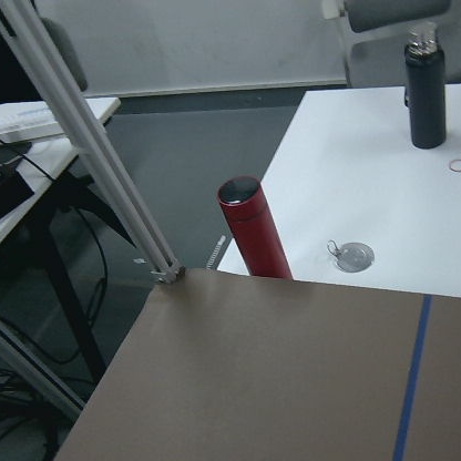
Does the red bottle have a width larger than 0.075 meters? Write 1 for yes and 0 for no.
0

